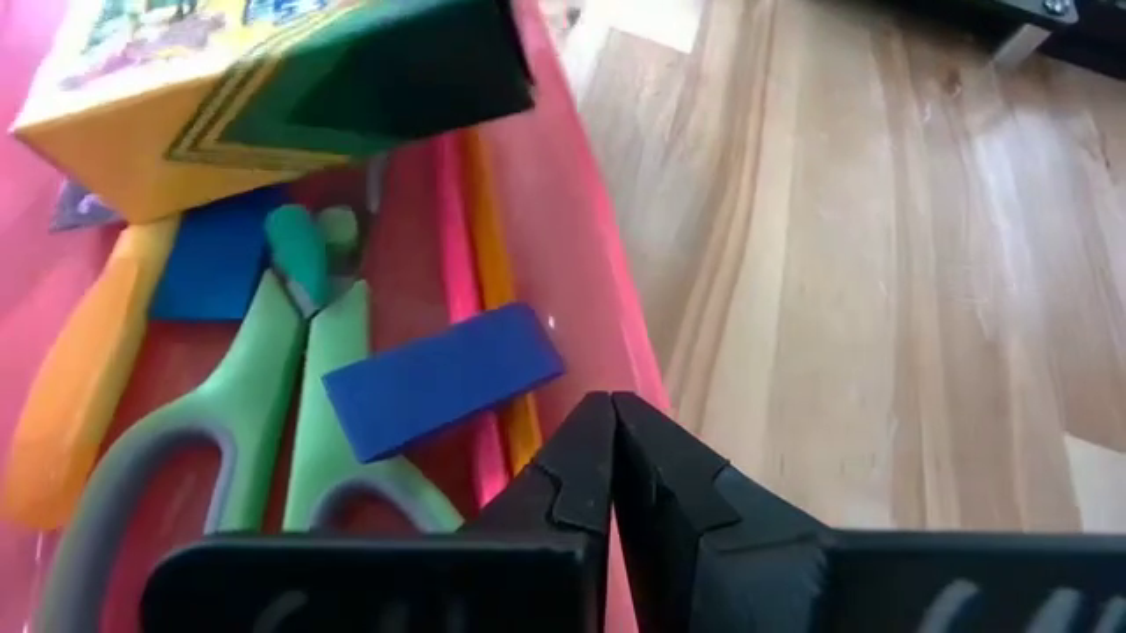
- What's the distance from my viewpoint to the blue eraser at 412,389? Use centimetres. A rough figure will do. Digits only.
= 13
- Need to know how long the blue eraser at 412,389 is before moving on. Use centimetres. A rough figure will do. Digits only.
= 5
